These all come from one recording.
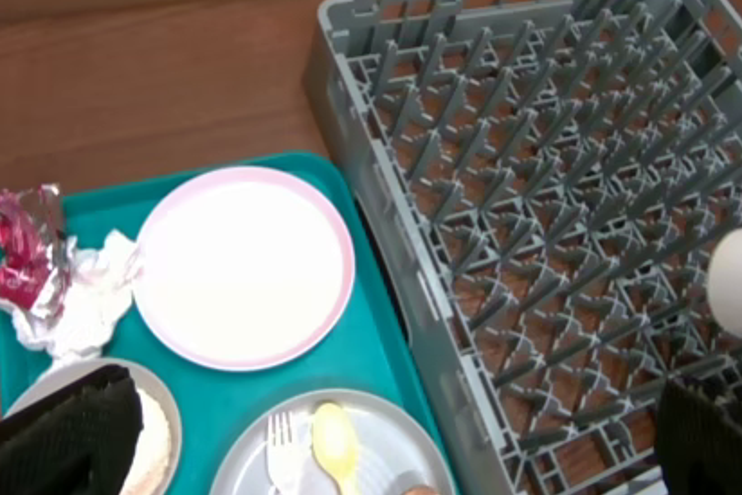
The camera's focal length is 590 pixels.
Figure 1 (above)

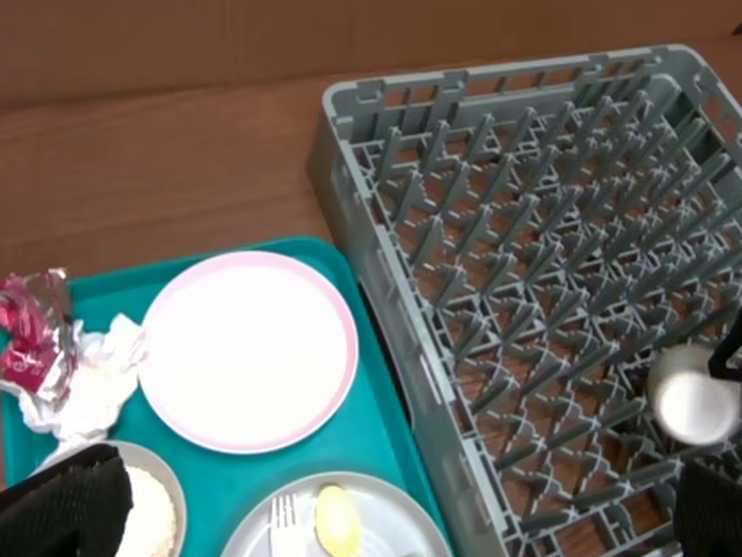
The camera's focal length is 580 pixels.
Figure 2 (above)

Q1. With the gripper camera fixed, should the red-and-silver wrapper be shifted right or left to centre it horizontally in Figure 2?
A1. right

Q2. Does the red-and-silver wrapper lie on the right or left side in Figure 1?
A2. left

